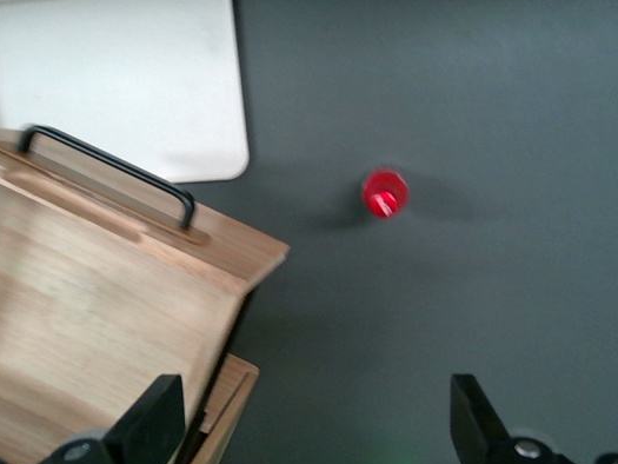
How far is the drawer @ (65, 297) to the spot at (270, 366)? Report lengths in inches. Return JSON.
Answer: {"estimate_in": 14.2}
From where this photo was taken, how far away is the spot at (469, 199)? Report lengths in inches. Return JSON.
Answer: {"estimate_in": 23.9}
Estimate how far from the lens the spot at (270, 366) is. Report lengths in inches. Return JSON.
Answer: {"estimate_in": 27.8}
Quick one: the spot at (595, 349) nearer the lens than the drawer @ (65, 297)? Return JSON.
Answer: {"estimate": false}
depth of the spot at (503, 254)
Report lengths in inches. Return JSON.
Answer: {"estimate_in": 24.2}
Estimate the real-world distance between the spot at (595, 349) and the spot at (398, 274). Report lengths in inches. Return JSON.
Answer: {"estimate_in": 11.9}
